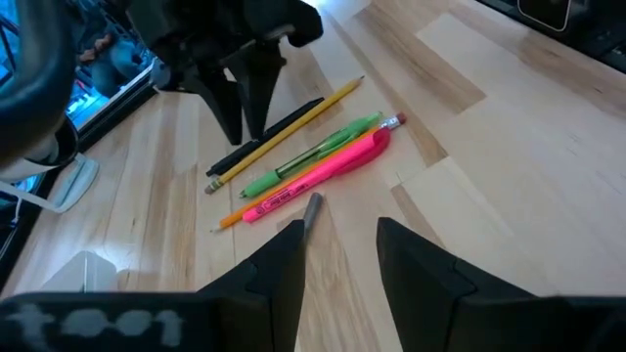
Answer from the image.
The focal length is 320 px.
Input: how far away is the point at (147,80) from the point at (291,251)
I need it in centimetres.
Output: 64.2 centimetres
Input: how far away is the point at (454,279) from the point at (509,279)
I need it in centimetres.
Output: 10.9 centimetres
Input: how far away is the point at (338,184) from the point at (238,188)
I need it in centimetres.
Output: 11.1 centimetres
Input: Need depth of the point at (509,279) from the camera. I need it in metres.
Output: 0.150 metres
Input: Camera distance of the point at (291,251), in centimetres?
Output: 7.9 centimetres
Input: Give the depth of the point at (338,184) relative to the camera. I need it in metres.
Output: 0.238 metres
